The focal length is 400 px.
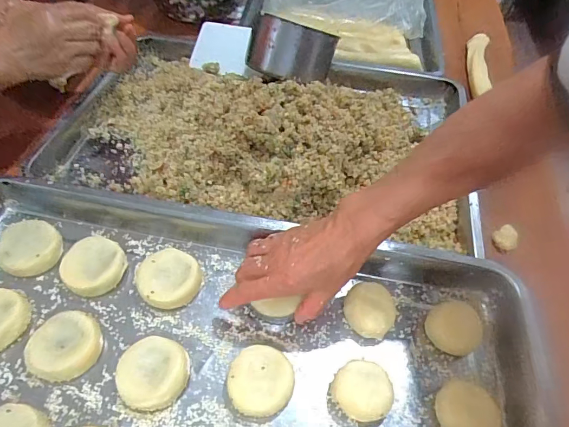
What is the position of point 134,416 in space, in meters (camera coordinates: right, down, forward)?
(-0.130, 0.176, 0.345)

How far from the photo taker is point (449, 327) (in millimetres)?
411

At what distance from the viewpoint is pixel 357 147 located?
1.836 feet

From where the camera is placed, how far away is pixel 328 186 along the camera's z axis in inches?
20.85

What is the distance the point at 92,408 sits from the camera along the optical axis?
350 mm

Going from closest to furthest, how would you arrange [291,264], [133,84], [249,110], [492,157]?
[492,157] → [291,264] → [249,110] → [133,84]

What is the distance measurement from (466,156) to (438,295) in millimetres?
189

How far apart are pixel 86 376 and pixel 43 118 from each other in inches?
17.15

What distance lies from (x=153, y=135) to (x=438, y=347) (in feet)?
1.60

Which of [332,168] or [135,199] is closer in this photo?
[135,199]

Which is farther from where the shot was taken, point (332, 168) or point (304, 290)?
point (332, 168)

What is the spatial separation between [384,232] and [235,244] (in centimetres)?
17.7

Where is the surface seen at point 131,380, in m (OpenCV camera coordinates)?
(-0.132, 0.144, 0.342)

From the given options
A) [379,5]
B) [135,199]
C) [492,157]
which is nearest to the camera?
[492,157]

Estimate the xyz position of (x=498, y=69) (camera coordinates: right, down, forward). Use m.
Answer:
(0.482, -0.326, 0.898)

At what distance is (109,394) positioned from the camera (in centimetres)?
35.6

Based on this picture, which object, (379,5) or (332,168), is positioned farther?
(379,5)

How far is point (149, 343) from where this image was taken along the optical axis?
0.36 metres

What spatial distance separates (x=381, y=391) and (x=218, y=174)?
0.32 m

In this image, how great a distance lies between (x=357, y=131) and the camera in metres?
0.55

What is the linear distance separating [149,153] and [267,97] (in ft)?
0.66

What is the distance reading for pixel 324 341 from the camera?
0.40 meters

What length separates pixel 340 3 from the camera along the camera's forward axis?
87.7 centimetres
